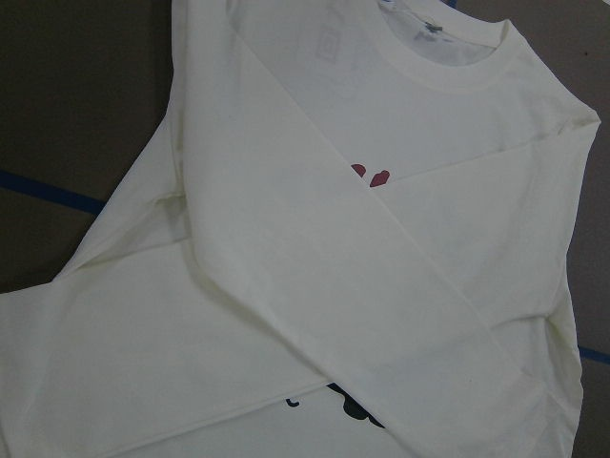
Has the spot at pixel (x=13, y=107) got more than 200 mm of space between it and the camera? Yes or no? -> Yes
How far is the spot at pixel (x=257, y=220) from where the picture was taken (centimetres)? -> Approx. 33.2 cm
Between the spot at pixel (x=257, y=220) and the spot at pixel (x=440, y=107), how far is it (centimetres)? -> Approx. 20.6 cm
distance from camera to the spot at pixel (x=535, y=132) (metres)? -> Approx. 0.451 m
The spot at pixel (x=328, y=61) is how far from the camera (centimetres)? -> Approx. 36.7 cm
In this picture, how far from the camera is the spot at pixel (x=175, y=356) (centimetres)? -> Approx. 30.1 cm
